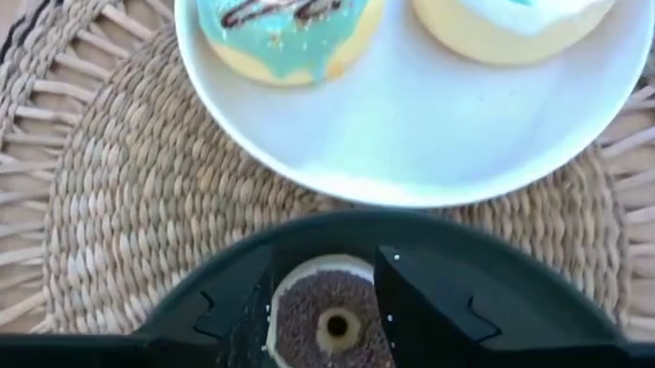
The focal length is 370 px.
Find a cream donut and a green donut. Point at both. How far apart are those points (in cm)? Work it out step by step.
Cream donut: pixel (519, 18), depth ≈ 13.9 cm
Green donut: pixel (289, 27), depth ≈ 14.4 cm
Gap in the image plane ≈ 8.7 cm
Depth gap = 14.4 - 13.9 = 0.5 cm
Straight-line distance = √(gap in the image plane² + depth gap²) = √(8.7² + 0.5²) = 8.7 cm
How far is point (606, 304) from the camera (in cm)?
15.0
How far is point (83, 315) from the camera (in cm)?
16.4
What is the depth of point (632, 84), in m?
0.138
